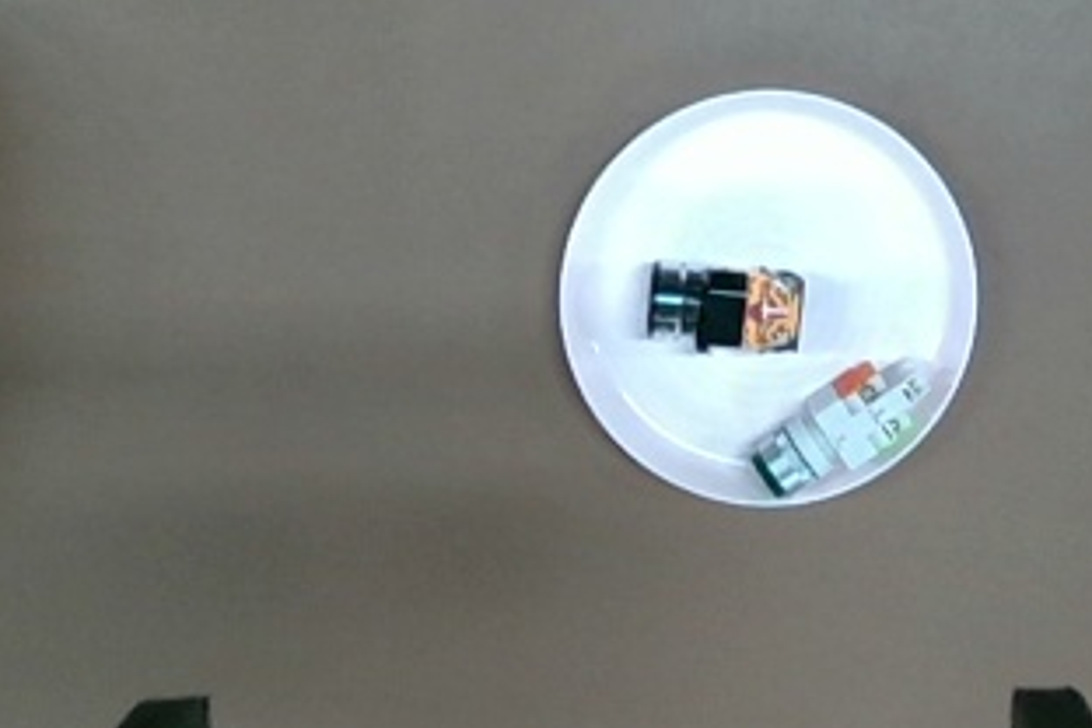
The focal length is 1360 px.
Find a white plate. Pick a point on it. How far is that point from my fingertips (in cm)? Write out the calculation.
Where the fingertips would meet: pixel (611, 719), depth ≈ 16.4 cm
White plate: pixel (789, 183), depth ≈ 60.7 cm
Forward = object depth - fingertip depth = 60.7 - 16.4 = 44.3 cm
Right of the fingertips ≈ 5.0 cm
Down from the fingertips ≈ -7.9 cm
Distance = √(forward² + right² + down²) = √(44.3² + 5.0² + (-7.9)²) = 45.3 cm
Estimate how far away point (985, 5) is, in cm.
60.8
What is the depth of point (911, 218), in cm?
60.7
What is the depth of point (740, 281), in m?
0.587
